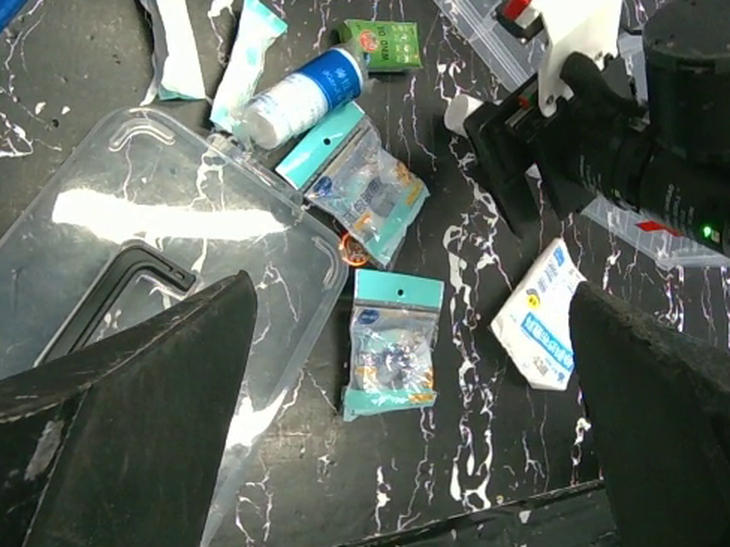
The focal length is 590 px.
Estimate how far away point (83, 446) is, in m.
0.07
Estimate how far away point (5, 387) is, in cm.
7.7
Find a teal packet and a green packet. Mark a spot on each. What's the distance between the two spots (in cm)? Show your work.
Teal packet: pixel (389, 347), depth ≈ 39.1 cm
Green packet: pixel (386, 44), depth ≈ 41.1 cm
Difference across the image ≈ 20.8 cm
Depth difference = 41.1 − 39.1 = 2.0 cm
Total distance = √(difference across the image² + depth difference²) = √(20.8² + 2.0²) = 20.9 cm
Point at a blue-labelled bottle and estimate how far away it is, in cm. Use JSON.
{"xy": [299, 100], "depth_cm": 35.0}
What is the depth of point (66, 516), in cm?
7.1
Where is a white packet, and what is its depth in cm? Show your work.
Location: (546, 317)
Opposite edges: (528, 381), (543, 251)
Size in the image = √((543 − 528)² + (381 − 251)²) = 131 px
True size ≈ 10.7 cm
Distance from the camera = focal length × true size / size in the image = 590 × 10.7 / 131 = 48.2 cm
